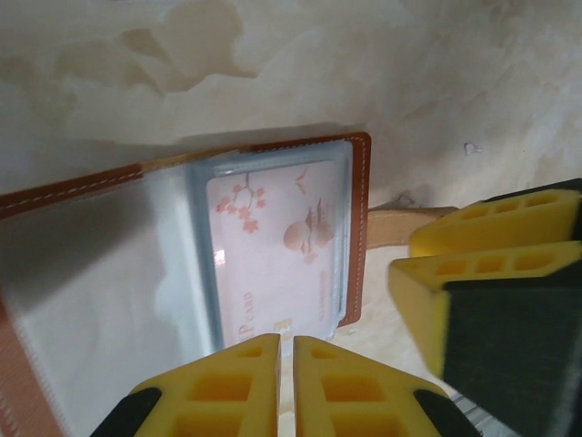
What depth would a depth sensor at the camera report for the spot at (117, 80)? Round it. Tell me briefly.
Looks like 11cm.

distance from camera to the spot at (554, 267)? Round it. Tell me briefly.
Looks like 9cm.

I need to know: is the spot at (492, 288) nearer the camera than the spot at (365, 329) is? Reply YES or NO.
YES

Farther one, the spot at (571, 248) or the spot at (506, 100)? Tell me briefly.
The spot at (506, 100).

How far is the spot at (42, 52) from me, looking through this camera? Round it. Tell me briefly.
Roughly 10cm.

